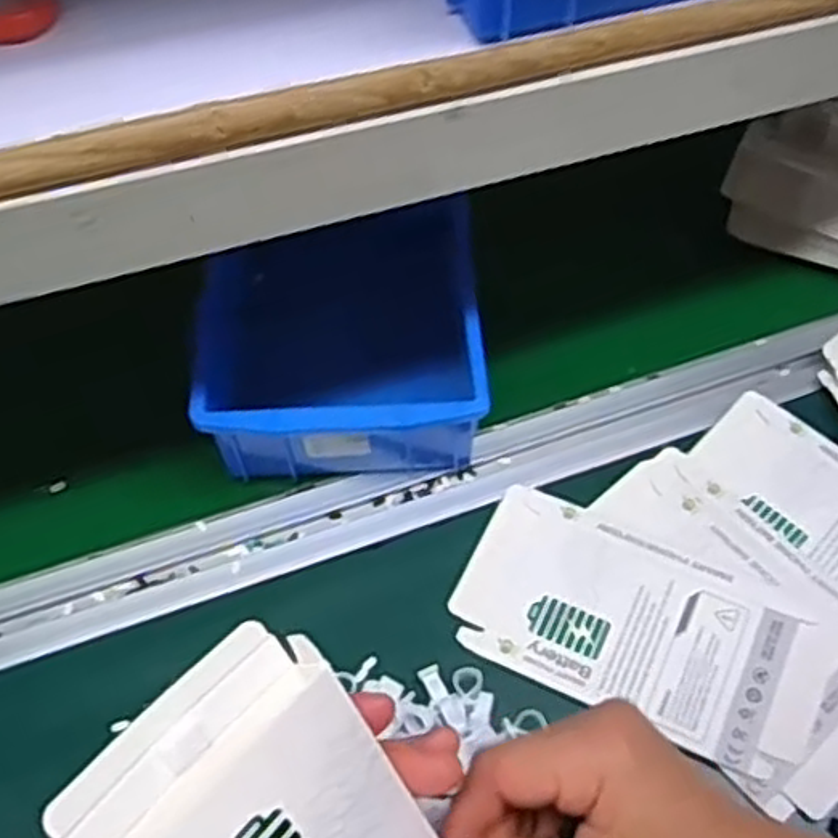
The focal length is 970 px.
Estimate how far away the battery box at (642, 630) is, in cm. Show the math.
Endpoints: (471, 555), (817, 714)
Real span ≈ 18.0 cm
Span in the image = sqrt((817 - 471)^2 + (714 - 555)^2) = 381 px
Distance from the camera = focal length * real span / span in the image = 970 * 18.0 / 381 = 45.8 cm
